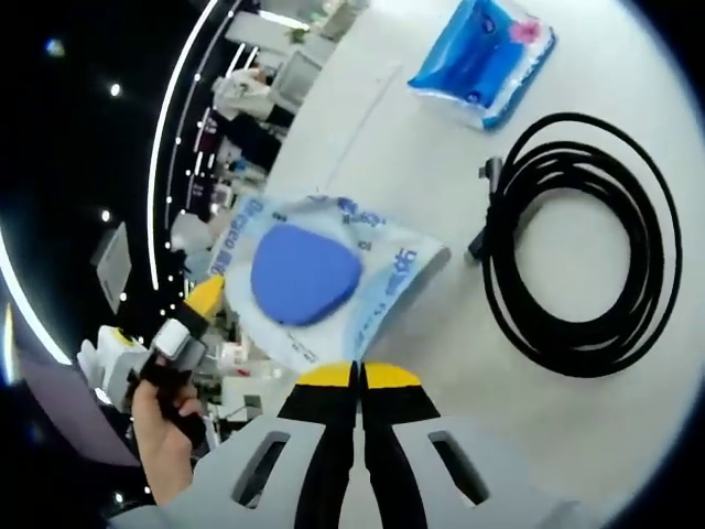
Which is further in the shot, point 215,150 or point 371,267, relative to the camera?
point 215,150

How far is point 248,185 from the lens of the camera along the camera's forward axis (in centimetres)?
339.1

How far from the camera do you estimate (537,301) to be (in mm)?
91

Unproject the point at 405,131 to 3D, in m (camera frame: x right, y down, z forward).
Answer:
(0.047, -0.124, 0.199)

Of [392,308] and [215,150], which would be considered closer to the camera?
[392,308]

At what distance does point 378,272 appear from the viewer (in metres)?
0.13

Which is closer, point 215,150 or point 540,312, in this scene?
point 540,312

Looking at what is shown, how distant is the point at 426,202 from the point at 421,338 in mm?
99

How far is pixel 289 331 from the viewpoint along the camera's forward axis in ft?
0.50

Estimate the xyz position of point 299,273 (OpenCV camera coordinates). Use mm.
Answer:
(-41, 10, 161)

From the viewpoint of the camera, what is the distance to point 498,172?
0.10 m

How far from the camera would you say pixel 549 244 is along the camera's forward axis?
8.9 cm

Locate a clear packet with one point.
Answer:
(383, 269)

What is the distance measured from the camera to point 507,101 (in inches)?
4.14

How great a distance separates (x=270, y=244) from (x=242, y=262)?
0.129 ft

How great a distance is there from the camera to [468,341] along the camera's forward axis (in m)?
0.12

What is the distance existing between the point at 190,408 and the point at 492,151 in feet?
1.06

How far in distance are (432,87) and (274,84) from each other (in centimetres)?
136.6
